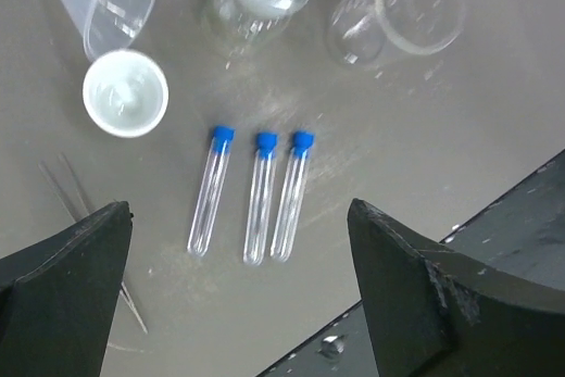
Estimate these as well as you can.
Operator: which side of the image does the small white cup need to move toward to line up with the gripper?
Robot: right
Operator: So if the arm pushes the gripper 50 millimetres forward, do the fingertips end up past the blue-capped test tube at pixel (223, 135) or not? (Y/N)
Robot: N
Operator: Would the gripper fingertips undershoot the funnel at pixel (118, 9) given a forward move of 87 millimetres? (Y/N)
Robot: Y
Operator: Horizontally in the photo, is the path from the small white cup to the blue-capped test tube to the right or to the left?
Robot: right
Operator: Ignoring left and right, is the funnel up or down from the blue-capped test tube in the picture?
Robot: up
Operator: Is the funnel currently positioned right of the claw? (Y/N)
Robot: N
